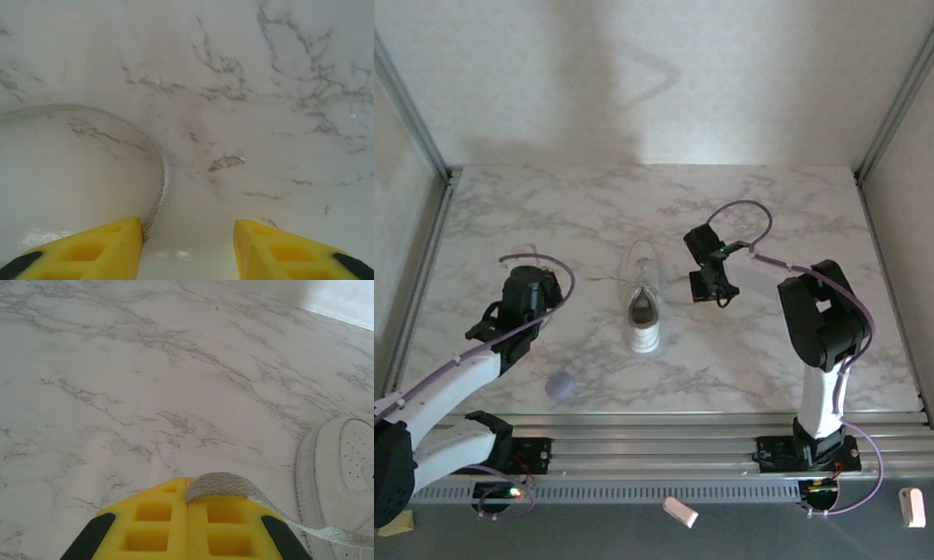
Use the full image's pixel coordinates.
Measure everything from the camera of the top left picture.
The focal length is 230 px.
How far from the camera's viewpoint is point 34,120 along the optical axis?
88 mm

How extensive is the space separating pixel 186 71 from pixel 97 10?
0.128ft

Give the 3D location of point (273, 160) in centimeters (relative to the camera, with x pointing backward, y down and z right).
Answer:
(-9.4, 0.8, 3.5)

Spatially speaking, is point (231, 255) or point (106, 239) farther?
point (231, 255)

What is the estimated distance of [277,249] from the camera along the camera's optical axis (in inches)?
2.82

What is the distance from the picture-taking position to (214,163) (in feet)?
0.305

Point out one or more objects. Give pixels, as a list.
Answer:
- lace (164, 184)

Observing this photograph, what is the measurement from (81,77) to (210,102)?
1.97 inches

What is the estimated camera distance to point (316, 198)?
0.097 m

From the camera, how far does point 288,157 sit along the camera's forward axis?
0.308ft

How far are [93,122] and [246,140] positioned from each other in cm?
6.1

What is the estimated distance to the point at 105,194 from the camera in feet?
0.304

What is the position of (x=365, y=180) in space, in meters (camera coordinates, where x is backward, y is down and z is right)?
(-0.097, 0.016, 0.076)

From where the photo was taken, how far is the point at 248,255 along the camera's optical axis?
0.244 ft

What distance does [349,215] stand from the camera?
9.9cm

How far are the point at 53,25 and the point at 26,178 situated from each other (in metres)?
0.059
